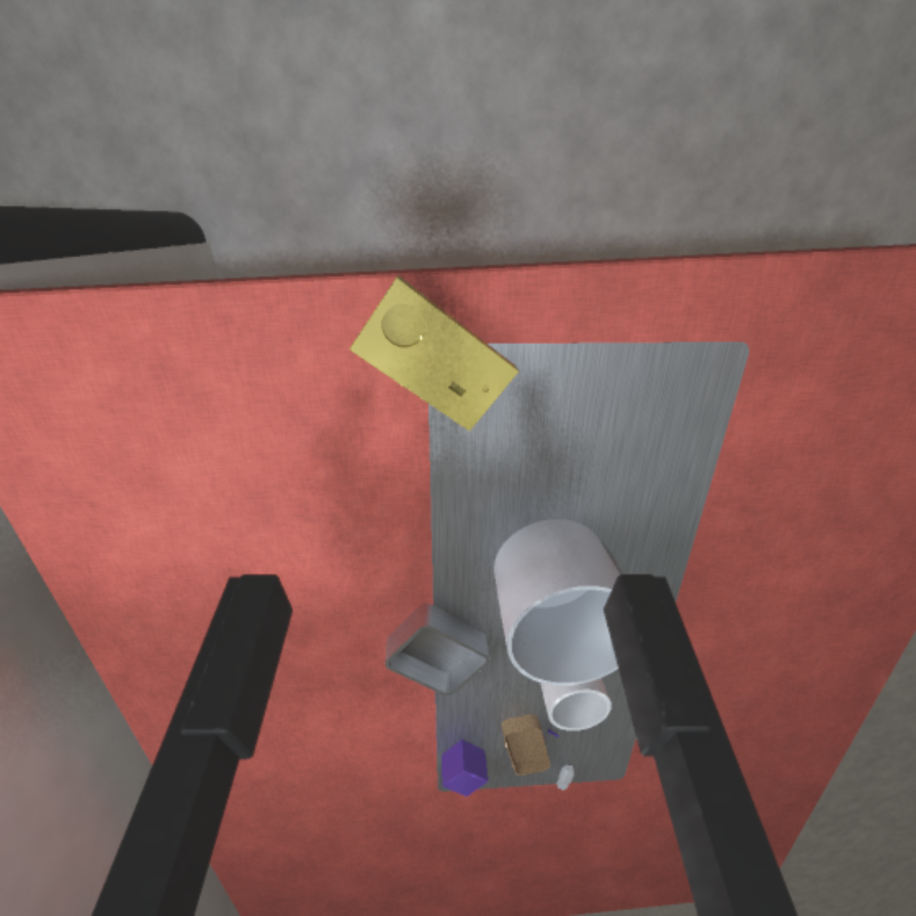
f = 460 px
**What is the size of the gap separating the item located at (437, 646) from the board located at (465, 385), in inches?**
7.6

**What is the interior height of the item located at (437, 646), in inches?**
1.0

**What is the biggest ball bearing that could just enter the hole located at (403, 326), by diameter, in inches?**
1.2

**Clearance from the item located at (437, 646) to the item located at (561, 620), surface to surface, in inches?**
2.0

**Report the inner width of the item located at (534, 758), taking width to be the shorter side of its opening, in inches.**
1.6

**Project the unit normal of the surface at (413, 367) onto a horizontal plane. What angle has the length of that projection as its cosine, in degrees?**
90

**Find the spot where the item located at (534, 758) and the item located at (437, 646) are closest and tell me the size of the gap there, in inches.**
4.3

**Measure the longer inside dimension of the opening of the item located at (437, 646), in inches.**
3.1

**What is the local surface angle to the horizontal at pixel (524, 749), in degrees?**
0

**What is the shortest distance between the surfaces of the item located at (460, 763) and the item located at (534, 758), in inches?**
1.1

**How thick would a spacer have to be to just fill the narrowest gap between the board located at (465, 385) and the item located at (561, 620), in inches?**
4.5

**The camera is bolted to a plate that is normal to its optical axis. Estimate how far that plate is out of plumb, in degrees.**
63

